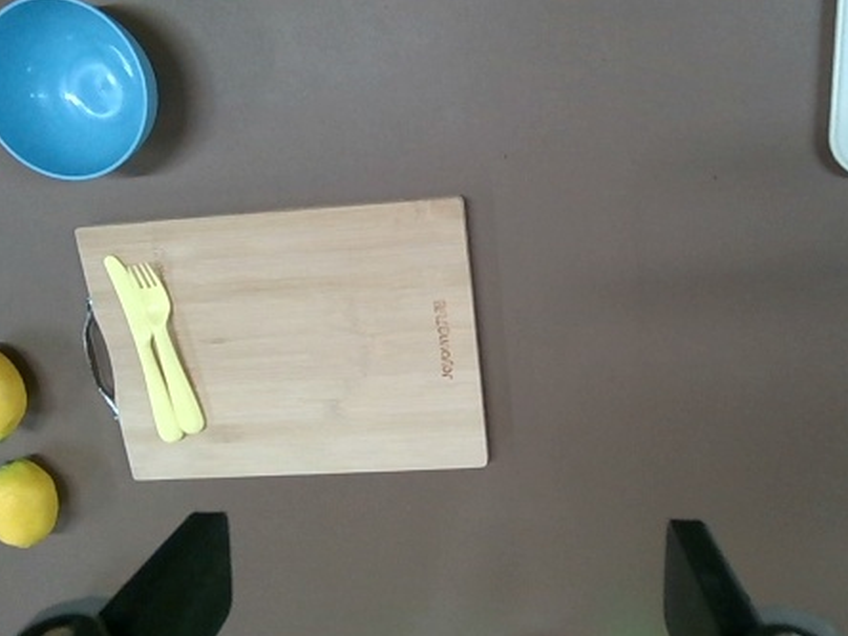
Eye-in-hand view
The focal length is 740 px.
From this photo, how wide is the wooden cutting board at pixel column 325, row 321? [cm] Around 32.4 centimetres
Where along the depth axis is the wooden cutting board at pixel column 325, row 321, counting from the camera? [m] Around 0.629 metres
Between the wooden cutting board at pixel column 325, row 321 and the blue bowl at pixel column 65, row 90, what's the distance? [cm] Around 27.7 centimetres
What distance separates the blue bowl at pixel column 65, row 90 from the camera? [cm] Around 58.9 centimetres
